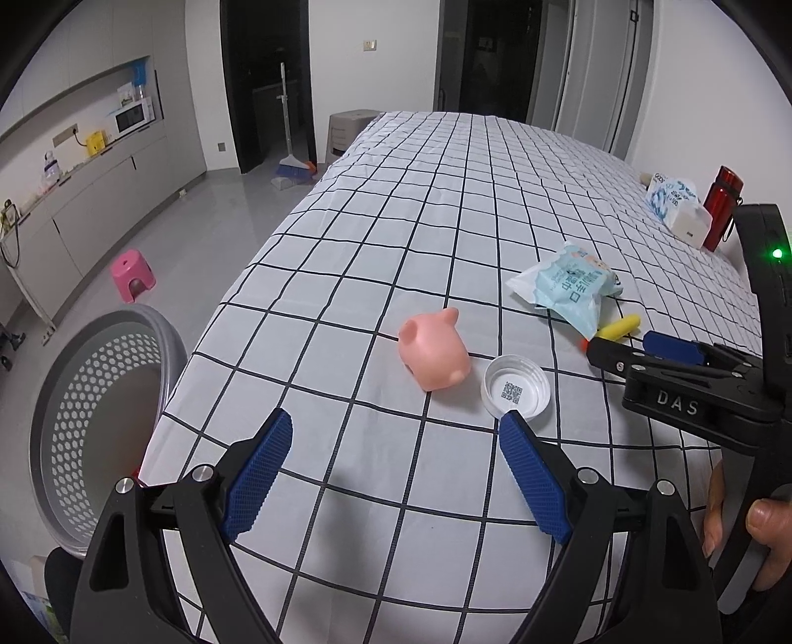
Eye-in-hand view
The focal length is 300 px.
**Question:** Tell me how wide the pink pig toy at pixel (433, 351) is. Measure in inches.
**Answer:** 1.3

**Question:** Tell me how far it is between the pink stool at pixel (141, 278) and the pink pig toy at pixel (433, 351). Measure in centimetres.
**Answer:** 185.0

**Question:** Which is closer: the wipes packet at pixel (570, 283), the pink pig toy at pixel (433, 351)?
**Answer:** pink pig toy

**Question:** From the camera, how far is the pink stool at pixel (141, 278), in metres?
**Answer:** 1.243

